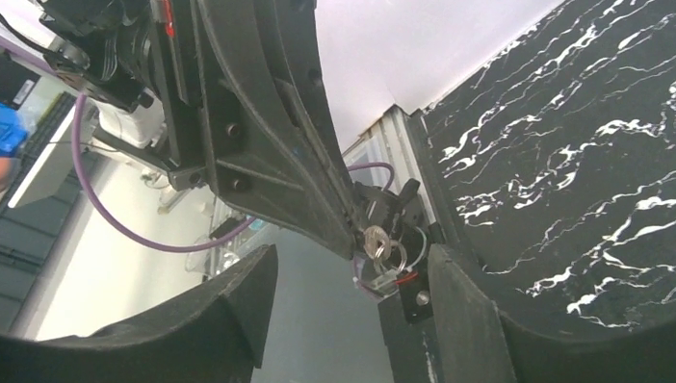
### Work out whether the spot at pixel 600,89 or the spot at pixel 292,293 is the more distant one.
The spot at pixel 292,293

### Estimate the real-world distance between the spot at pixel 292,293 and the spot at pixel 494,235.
About 39.5 centimeters

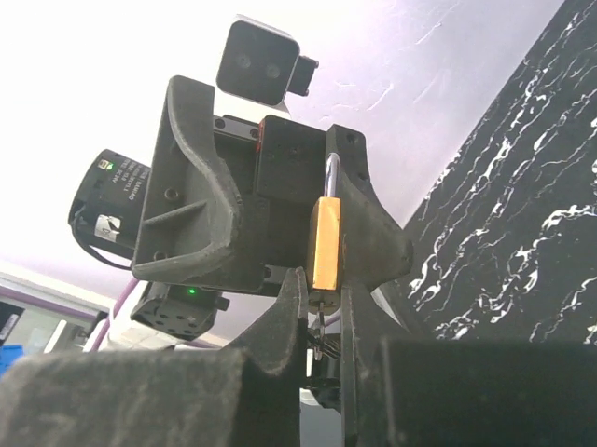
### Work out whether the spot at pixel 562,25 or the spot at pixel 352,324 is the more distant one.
The spot at pixel 562,25

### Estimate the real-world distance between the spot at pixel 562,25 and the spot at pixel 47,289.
About 89.6 centimeters

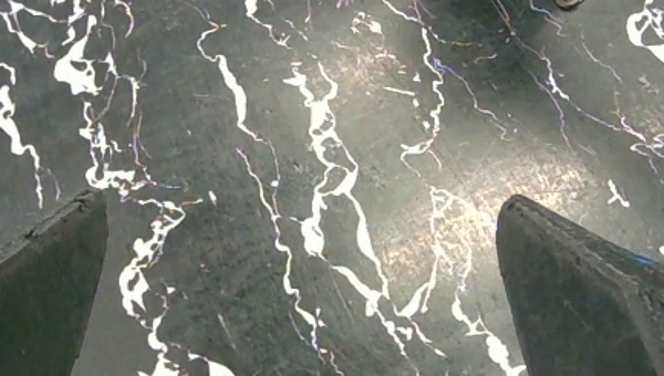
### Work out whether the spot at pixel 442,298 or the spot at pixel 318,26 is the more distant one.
The spot at pixel 318,26

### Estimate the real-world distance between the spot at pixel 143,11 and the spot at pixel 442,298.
About 26.1 centimeters

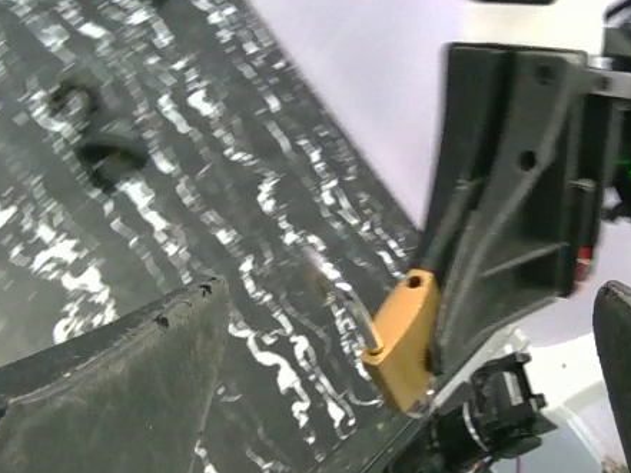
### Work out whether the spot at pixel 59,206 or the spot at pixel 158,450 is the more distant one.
The spot at pixel 59,206

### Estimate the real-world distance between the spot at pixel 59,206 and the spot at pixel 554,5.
About 47.3 centimeters

